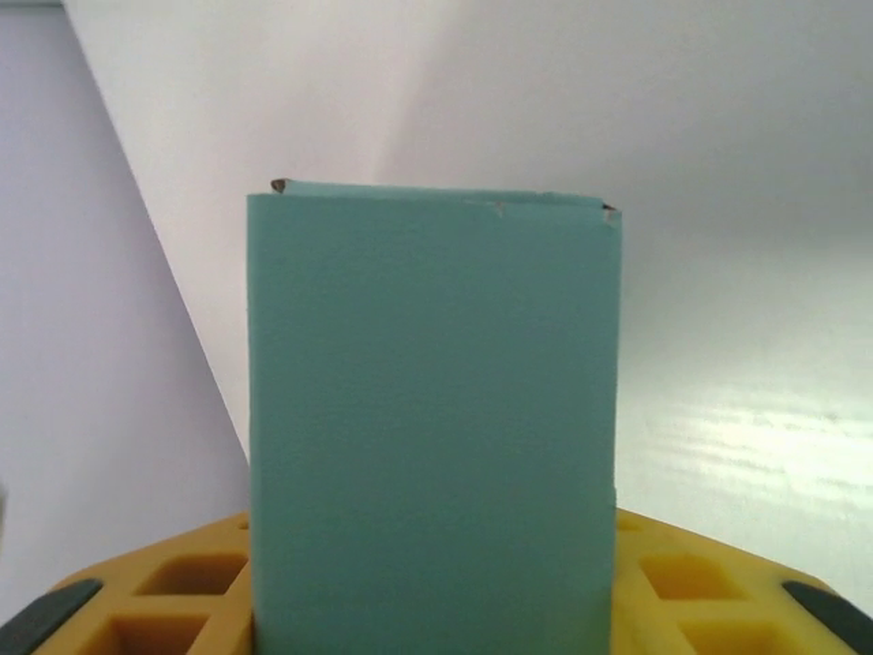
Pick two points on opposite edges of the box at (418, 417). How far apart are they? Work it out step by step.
Actual size ~ 4.2 cm
Endpoints: (250, 417), (614, 417)
Size in pixels = 614 - 250 = 364 px
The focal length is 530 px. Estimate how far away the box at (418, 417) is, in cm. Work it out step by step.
Depth = focal length * actual size / size in pixels = 530 * 4.2 / 364 = 6.1 cm
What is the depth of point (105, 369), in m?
0.595
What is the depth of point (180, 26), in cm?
35.5
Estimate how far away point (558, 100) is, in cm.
15.2
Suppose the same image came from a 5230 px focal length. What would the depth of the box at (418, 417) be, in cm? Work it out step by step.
Depth = focal length * actual size / size in pixels = 5230 * 4.2 / 364 = 60.3 cm
